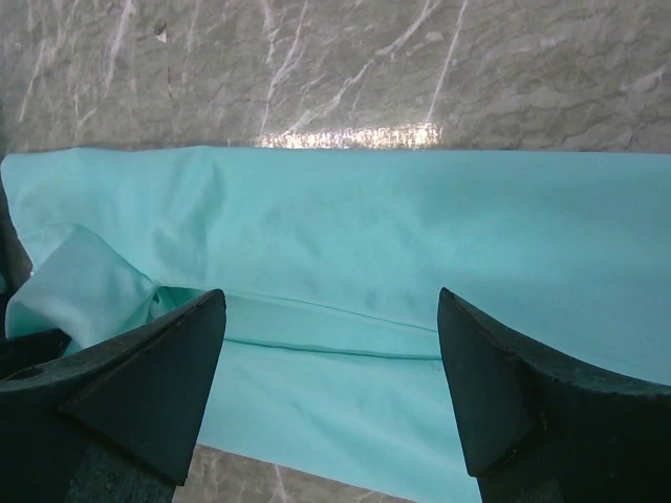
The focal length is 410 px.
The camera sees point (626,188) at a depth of 20 centimeters.
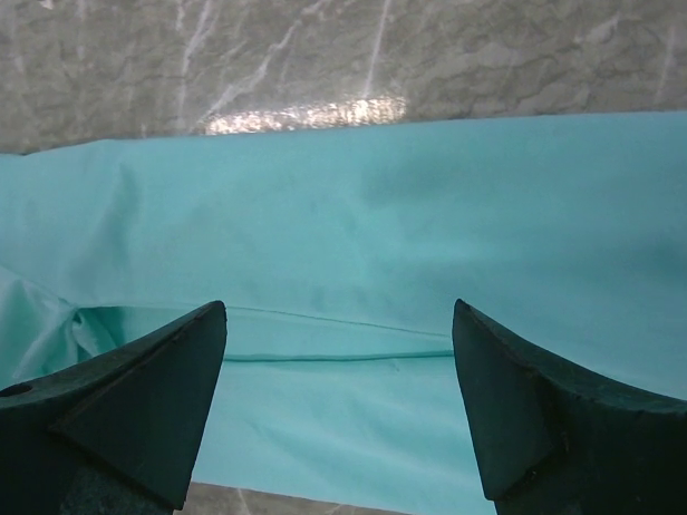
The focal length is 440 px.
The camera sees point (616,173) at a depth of 19 centimeters.
